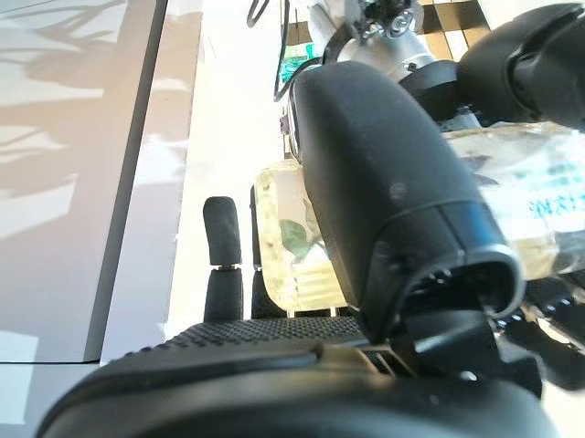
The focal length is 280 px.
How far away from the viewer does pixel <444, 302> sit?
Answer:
approx. 4.9cm
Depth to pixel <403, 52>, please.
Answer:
approx. 16.6cm
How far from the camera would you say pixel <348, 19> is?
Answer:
approx. 17.1cm
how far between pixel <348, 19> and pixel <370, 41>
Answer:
approx. 1.9cm
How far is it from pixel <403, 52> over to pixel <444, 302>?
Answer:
approx. 16.7cm
